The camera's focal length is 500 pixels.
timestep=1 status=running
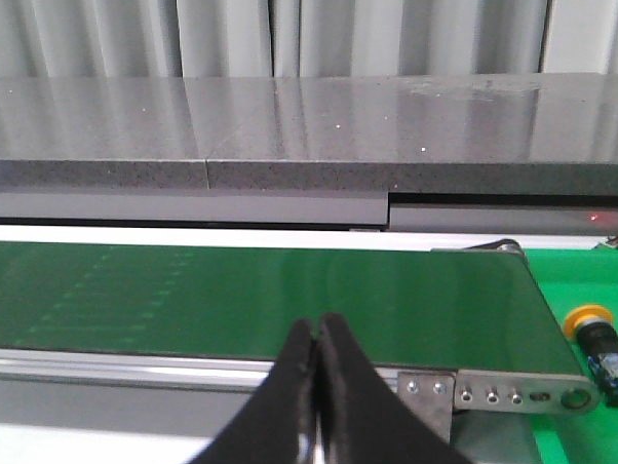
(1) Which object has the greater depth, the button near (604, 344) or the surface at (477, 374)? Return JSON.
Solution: {"value": "button near (604, 344)"}
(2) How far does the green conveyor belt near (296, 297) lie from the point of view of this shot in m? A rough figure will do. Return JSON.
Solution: {"value_m": 0.38}
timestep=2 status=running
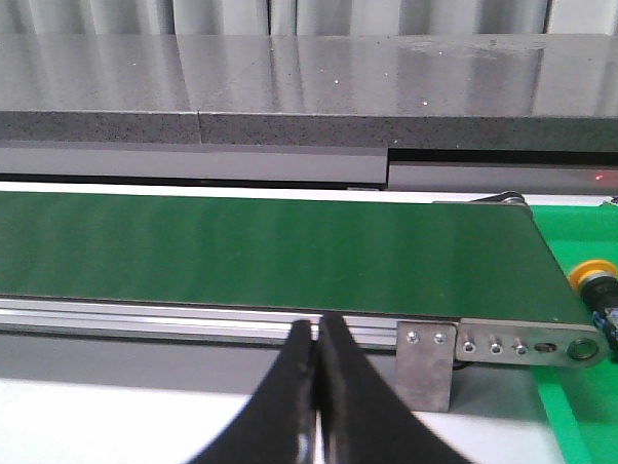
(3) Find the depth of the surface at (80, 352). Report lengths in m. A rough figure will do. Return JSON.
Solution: {"value_m": 0.38}
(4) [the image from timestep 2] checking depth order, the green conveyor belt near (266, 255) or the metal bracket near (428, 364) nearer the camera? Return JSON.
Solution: {"value": "metal bracket"}
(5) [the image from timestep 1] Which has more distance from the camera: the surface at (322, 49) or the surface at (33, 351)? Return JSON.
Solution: {"value": "surface at (322, 49)"}
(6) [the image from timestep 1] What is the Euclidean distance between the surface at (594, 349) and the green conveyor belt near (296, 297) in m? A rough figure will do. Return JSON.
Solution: {"value_m": 0.23}
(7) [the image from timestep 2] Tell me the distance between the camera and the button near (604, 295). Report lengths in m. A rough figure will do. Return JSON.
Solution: {"value_m": 0.37}
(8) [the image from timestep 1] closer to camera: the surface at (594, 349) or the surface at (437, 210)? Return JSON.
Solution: {"value": "surface at (594, 349)"}
